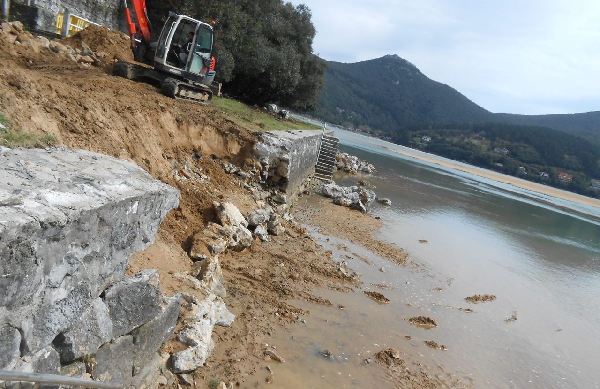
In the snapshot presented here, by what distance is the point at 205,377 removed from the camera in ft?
13.3

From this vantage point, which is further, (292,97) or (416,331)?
(292,97)

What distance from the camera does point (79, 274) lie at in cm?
268

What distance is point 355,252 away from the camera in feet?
30.3

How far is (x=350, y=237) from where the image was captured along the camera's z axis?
10.3 metres

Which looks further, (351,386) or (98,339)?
(351,386)

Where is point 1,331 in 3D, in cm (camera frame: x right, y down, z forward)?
(-157, 72, 212)

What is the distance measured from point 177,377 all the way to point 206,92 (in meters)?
10.2

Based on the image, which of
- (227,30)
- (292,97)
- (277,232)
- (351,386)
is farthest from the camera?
(292,97)

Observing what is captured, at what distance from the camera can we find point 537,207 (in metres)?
31.0

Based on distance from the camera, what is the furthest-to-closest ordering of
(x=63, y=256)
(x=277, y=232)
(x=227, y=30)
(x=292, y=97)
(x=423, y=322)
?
(x=292, y=97) → (x=227, y=30) → (x=277, y=232) → (x=423, y=322) → (x=63, y=256)

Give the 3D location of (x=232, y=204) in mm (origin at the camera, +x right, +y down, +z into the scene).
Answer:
(-1246, 191, 7473)

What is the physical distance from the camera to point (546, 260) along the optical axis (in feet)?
45.6

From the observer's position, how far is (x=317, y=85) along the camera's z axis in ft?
91.8

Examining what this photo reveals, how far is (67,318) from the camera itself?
8.59ft

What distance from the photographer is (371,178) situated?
23.3 m

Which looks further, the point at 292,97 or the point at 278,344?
the point at 292,97

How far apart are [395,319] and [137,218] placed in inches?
187

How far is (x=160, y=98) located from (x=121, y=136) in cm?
331

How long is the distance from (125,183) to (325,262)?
17.3 ft

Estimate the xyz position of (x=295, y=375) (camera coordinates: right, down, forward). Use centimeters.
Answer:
(-6, 206, 460)

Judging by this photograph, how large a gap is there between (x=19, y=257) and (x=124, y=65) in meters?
10.00

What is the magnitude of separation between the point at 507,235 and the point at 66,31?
60.5ft
